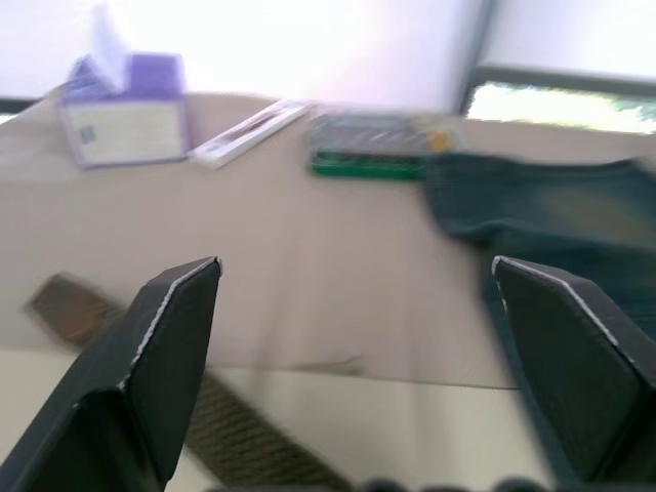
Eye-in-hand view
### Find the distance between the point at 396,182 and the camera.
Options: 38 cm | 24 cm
38 cm

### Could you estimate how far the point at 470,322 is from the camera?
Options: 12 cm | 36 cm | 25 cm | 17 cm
25 cm

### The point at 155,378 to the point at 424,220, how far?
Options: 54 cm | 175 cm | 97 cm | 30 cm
30 cm

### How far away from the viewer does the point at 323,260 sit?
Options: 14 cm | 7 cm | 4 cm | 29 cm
29 cm

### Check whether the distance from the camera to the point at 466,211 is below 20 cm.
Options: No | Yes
No

